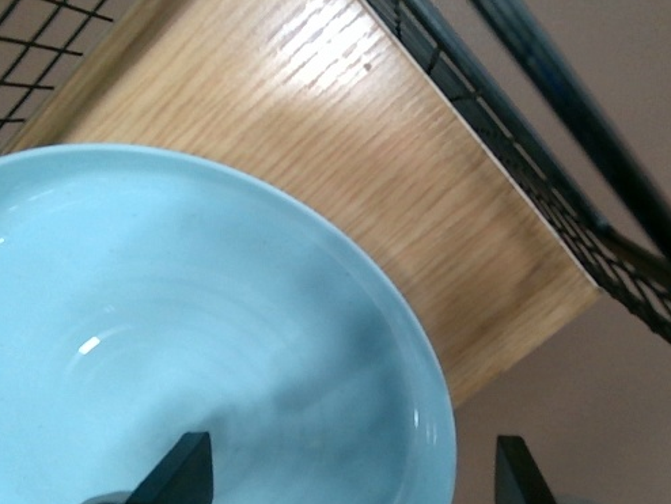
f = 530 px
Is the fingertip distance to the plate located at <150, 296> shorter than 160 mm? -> Yes
